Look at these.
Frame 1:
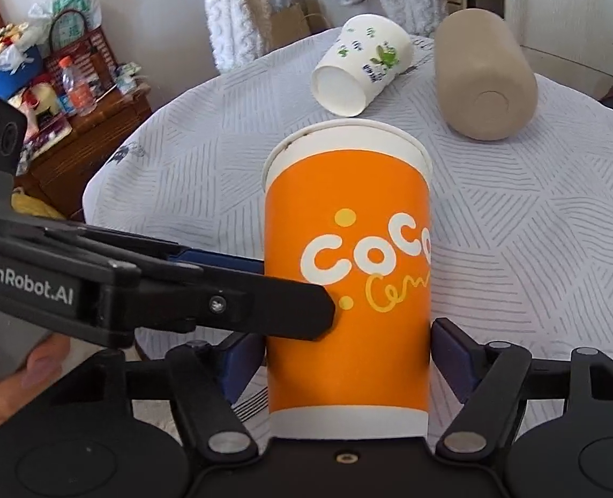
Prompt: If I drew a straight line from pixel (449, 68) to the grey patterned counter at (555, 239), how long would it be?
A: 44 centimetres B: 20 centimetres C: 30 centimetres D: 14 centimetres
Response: D

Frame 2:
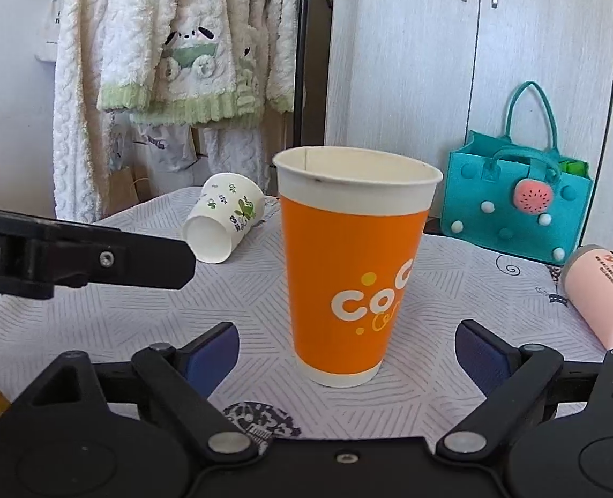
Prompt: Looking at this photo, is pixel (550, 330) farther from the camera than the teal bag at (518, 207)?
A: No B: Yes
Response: A

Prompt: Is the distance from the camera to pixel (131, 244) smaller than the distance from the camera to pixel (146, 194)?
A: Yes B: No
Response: A

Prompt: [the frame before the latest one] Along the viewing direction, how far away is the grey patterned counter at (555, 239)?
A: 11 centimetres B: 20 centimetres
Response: B

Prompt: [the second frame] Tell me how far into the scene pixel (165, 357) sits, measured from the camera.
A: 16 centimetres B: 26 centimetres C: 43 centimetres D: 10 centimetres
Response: D

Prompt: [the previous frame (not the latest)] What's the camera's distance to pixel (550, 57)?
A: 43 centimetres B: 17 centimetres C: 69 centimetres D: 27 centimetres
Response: C

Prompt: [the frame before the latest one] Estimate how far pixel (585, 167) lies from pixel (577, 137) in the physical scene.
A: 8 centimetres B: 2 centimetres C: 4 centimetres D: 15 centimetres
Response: C

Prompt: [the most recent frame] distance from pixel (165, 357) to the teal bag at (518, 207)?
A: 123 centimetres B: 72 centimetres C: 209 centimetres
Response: B

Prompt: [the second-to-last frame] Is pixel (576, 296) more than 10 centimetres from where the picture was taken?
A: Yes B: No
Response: A

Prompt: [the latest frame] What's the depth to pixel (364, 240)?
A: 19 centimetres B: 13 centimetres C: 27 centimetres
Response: A

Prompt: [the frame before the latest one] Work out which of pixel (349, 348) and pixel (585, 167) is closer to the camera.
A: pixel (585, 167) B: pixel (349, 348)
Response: B

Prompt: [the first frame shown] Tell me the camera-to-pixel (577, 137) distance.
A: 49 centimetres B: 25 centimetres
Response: B

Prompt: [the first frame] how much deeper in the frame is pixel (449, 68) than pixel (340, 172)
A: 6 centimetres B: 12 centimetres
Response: B

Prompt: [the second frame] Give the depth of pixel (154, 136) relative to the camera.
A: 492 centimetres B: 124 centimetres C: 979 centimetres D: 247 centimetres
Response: B

